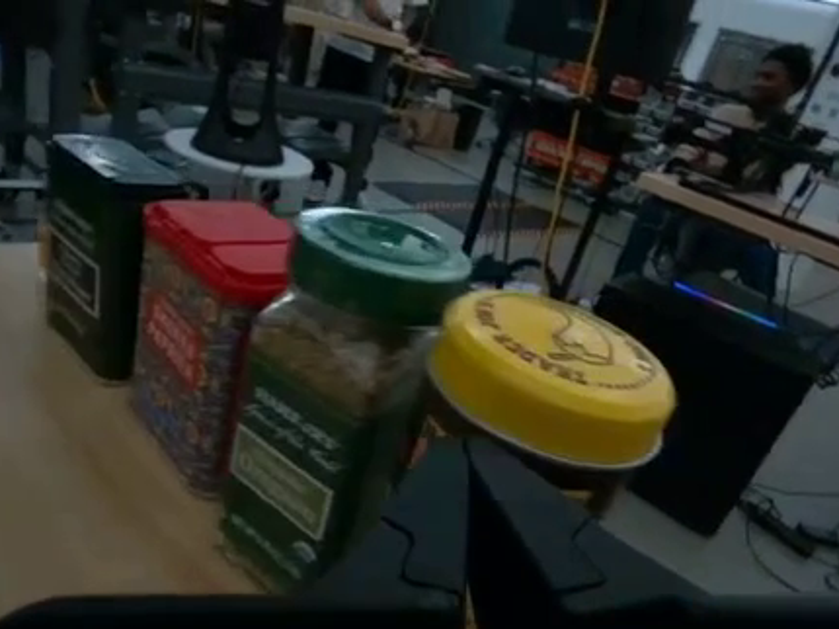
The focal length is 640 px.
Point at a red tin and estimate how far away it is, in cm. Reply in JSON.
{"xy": [205, 333], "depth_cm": 19.2}
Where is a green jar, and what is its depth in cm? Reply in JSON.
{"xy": [340, 393], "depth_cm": 15.1}
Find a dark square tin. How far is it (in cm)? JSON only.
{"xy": [94, 243], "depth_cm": 22.9}
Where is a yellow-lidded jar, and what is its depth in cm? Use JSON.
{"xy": [543, 393], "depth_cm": 11.4}
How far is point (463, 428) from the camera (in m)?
0.128
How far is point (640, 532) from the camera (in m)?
1.834
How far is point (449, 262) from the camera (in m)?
0.155
